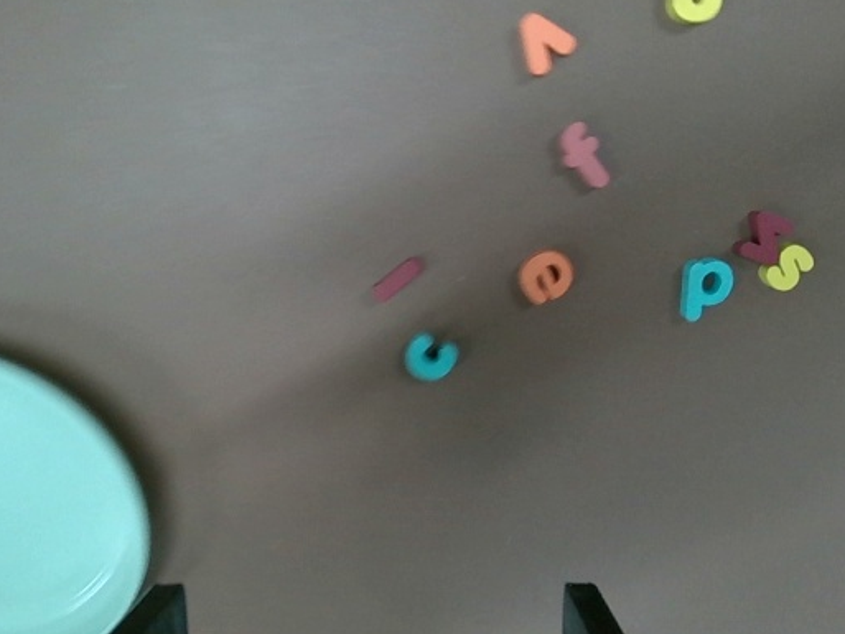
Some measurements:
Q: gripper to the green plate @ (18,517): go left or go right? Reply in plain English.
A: The green plate @ (18,517) lies to the gripper's left.
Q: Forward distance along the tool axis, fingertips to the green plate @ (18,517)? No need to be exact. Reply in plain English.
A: The green plate @ (18,517) lies ahead of the gripper tips, along the gripper axis, by 7 inches.
